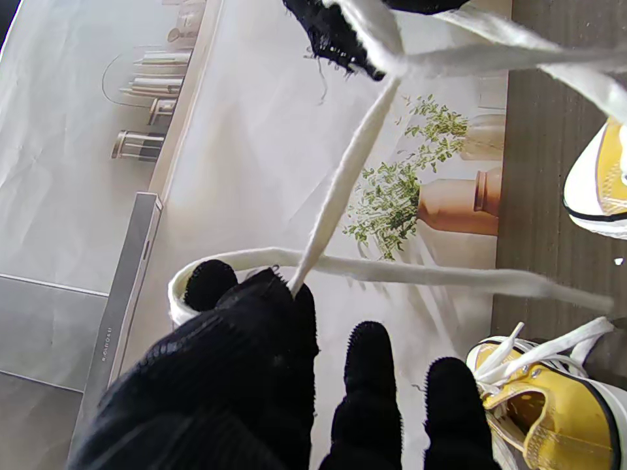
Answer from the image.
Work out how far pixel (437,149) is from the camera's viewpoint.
It's about 57.6 centimeters away.
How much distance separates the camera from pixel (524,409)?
The camera is 24.1 centimeters from pixel (524,409).
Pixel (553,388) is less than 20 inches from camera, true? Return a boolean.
True
